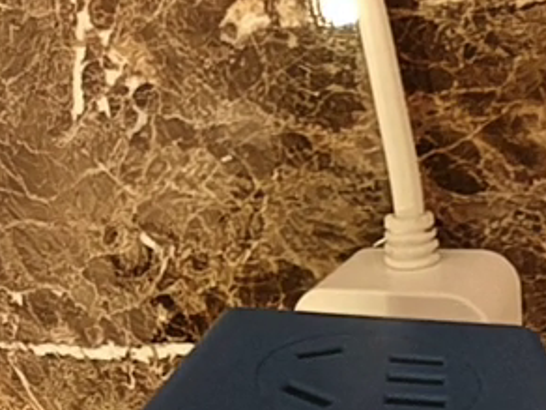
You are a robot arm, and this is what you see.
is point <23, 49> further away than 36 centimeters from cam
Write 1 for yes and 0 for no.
0
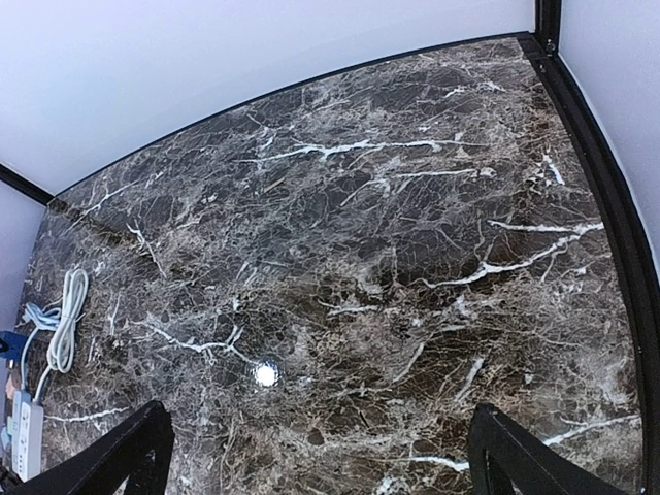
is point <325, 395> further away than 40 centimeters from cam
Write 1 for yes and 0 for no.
0
